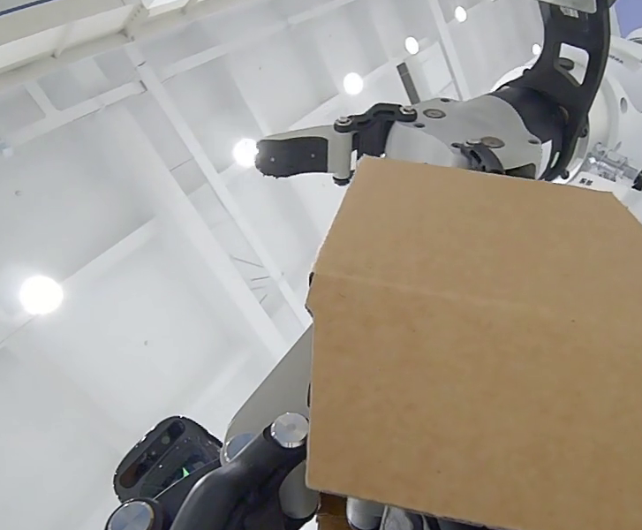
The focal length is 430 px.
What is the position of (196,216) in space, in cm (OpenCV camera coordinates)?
(-92.9, -33.1, 313.8)

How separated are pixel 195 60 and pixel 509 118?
3.745 m

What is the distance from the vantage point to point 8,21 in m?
2.564

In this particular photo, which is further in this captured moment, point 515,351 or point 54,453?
point 54,453

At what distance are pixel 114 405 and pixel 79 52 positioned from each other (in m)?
2.440

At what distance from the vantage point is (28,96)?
2926mm

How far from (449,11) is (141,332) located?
15.687ft

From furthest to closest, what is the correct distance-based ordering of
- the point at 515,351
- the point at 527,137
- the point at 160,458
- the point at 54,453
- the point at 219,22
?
1. the point at 219,22
2. the point at 54,453
3. the point at 160,458
4. the point at 527,137
5. the point at 515,351

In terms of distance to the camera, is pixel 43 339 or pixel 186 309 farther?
pixel 186 309

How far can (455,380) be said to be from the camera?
2.55 inches

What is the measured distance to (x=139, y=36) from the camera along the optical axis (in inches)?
126.37

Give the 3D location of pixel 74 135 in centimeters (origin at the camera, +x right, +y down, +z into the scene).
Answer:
(-168.3, -86.1, 300.4)

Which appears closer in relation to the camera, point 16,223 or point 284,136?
point 284,136

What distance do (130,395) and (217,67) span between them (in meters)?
2.612

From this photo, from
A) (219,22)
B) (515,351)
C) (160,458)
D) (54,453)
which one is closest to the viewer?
(515,351)

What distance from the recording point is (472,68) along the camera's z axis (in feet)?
16.611

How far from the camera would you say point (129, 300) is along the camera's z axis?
3091mm

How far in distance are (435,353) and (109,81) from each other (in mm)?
3707

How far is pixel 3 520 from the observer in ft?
8.630

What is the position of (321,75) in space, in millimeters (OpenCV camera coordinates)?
(-47, -1712, 4008)

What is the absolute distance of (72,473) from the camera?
2.844 meters

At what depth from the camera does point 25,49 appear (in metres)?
2.712

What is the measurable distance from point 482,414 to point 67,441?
3498 millimetres
